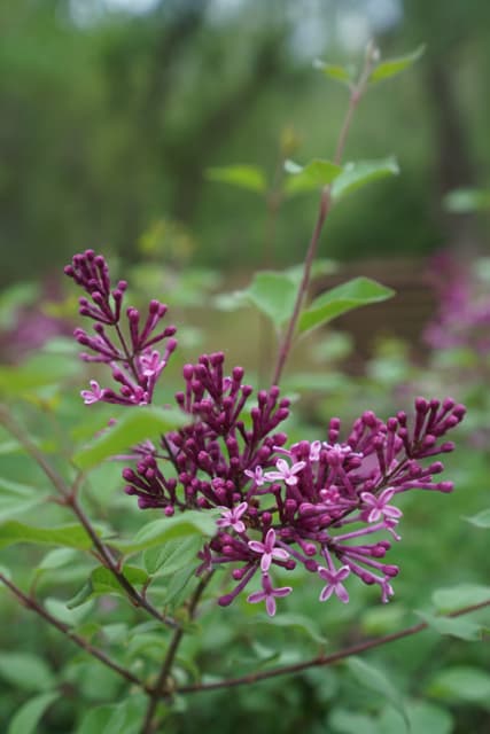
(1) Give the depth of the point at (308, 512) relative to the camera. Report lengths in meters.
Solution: 0.322 m
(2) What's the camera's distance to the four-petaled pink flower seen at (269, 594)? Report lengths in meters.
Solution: 0.331 m
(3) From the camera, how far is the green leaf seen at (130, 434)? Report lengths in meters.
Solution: 0.279 m
